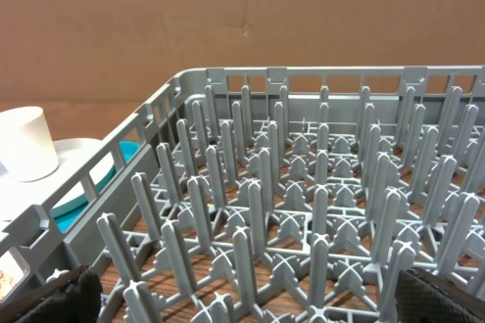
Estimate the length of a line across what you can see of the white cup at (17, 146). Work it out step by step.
Real size: about 10.1 cm
Opposite edges: (5, 110), (28, 180)
Apparent size = sqrt((28 - 5)^2 + (180 - 110)^2) = 74 px
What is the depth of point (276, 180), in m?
0.38
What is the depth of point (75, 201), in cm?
37.9
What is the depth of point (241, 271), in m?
0.23
